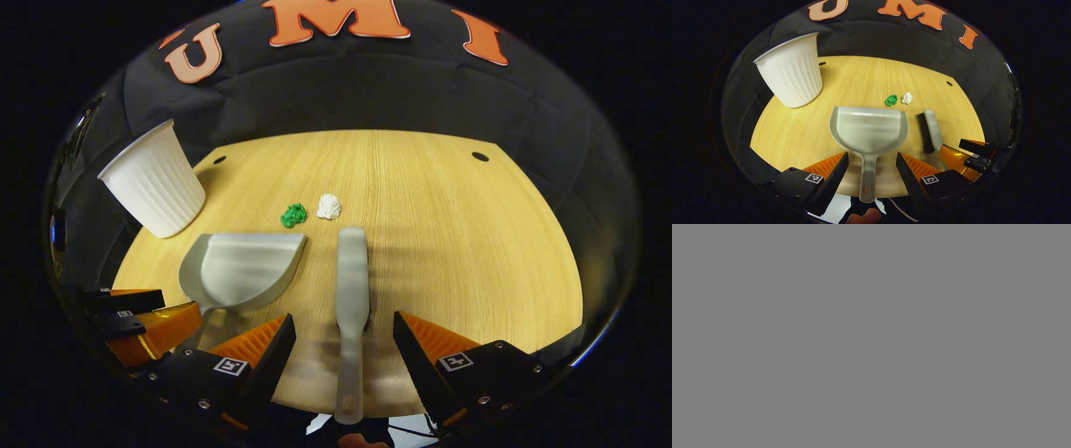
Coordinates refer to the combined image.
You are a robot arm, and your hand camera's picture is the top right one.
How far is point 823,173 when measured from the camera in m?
0.079

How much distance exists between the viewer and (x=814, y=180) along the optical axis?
0.195 feet

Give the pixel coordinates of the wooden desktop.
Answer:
[796,137]

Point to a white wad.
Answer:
(907, 98)

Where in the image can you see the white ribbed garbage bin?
[792, 72]

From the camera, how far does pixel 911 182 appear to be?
0.074 meters

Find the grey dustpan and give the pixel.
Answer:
(869, 128)

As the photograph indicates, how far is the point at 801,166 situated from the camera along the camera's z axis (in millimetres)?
154

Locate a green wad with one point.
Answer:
(891, 100)

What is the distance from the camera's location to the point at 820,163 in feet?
0.318

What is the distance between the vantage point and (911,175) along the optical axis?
0.081 meters

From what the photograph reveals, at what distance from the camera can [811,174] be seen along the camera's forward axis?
0.219ft

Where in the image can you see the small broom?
(930, 130)
